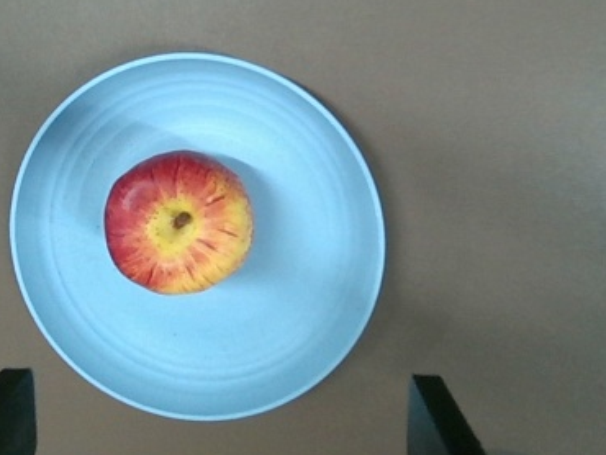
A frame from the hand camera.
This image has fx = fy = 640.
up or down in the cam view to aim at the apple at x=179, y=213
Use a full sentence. To aim directly at the apple at x=179, y=213, the end effector must shift, in its own camera frame, up.
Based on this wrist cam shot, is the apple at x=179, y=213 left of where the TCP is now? yes
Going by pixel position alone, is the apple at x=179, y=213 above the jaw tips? Yes.
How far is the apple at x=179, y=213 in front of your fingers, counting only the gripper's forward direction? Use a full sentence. The apple at x=179, y=213 lies ahead of the gripper tips, along the gripper axis, by 130 mm.
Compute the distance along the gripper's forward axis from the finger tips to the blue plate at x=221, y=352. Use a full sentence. Along where the gripper points, the separation between its tips and the blue plate at x=221, y=352 is 188 mm.
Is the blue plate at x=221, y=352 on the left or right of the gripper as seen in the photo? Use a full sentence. The blue plate at x=221, y=352 lies to the gripper's left.
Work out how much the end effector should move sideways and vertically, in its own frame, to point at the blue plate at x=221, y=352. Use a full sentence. To center the blue plate at x=221, y=352 on the tool axis, the gripper moves 13 mm left and 57 mm down.
